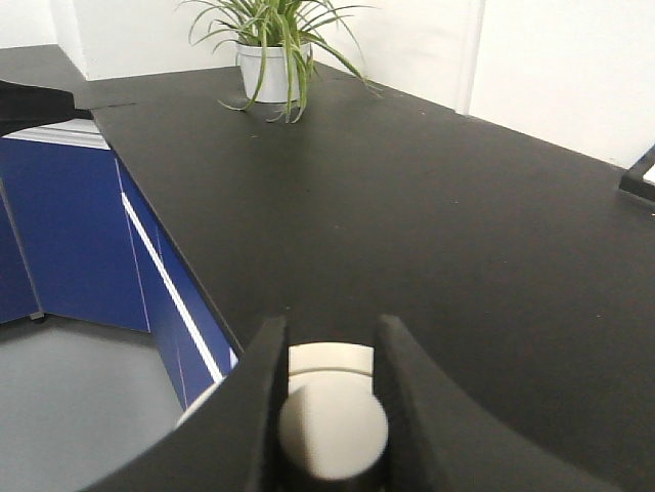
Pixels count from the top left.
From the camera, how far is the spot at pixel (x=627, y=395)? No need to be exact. about 43 centimeters
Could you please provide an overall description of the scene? The view shows a dark countertop with blue panels beneath it, above a grey floor, and a potted plant stands near a white wall. In the foreground, two dark gripper fingers appear on either side of a rounded, off-white object.
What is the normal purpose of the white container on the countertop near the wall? It is a pot normally used for holding soil and growing a plant.
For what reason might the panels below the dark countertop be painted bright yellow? The panels are blue, not yellow.
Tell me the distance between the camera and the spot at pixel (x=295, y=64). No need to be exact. about 120 centimeters
